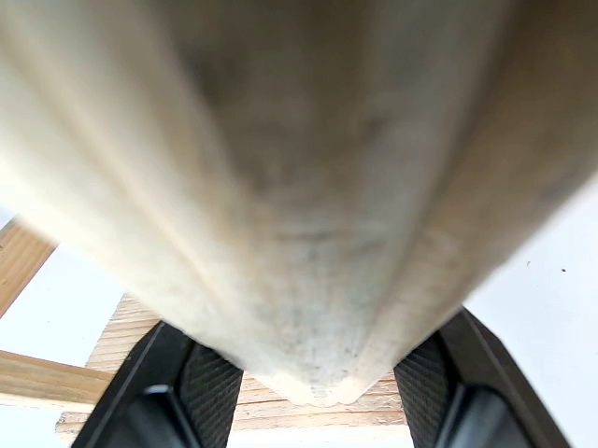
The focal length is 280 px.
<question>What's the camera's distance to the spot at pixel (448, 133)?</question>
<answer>Roughly 40 mm from the viewpoint.</answer>
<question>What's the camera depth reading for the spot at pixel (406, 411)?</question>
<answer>76 mm or so.</answer>
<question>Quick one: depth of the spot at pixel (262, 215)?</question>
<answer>46 mm or so.</answer>
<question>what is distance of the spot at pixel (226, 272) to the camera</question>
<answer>Roughly 53 mm from the viewpoint.</answer>
